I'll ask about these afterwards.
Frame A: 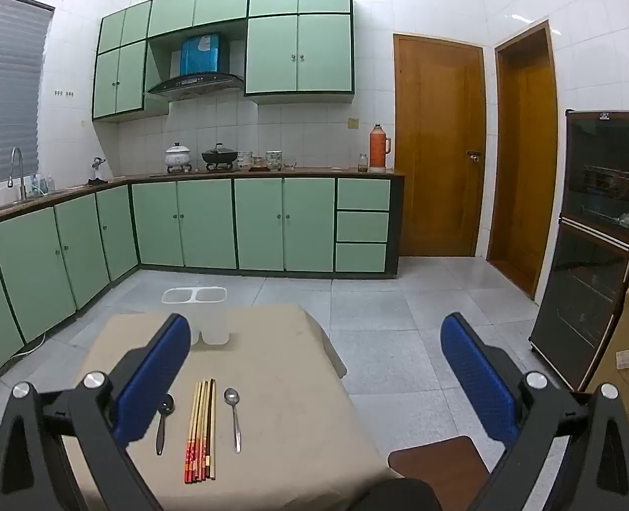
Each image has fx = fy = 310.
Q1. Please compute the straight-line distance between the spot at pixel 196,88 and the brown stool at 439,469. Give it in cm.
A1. approx 270.3 centimetres

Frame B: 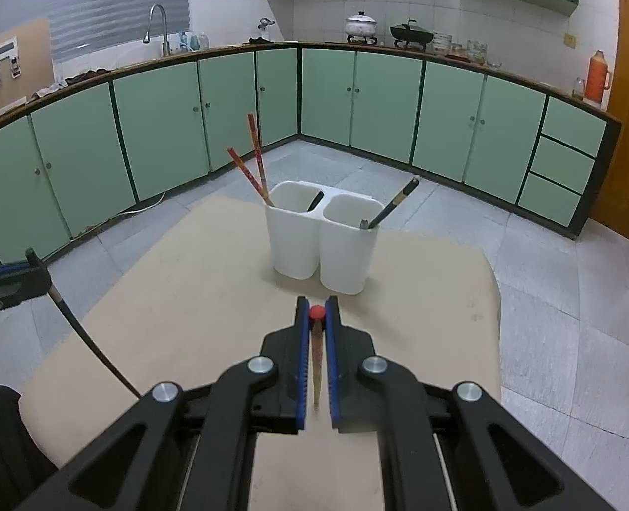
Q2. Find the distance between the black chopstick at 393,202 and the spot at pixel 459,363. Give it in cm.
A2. 22.3 centimetres or so.

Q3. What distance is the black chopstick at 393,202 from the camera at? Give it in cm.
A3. It's roughly 30.4 centimetres from the lens.

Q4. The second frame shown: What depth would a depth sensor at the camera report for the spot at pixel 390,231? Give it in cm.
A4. 54.9 centimetres.

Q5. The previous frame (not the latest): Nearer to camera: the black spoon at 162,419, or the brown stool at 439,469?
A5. The black spoon, I think.

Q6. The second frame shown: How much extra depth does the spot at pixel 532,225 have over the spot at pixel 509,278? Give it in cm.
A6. Approximately 31.1 centimetres.

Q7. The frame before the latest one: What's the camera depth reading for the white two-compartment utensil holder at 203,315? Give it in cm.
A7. That's 65.8 centimetres.

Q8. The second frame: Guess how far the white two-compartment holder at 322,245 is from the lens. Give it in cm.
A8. Close to 39.7 centimetres.

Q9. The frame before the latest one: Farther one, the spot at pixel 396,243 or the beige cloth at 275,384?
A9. The spot at pixel 396,243, it's more distant.

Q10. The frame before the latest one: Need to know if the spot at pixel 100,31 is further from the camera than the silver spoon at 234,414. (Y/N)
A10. Y

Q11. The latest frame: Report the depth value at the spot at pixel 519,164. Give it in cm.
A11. Roughly 138.6 centimetres from the viewpoint.

